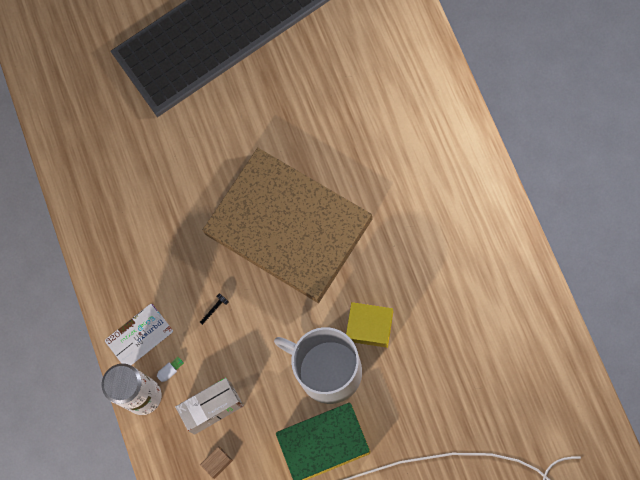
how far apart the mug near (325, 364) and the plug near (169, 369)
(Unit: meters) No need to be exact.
0.2 m
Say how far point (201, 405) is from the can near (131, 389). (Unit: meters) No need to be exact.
0.1 m
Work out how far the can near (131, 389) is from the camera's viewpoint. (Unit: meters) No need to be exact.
1.5 m
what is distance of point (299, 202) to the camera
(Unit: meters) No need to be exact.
1.7 m
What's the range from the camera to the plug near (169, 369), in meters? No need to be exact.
1.7 m
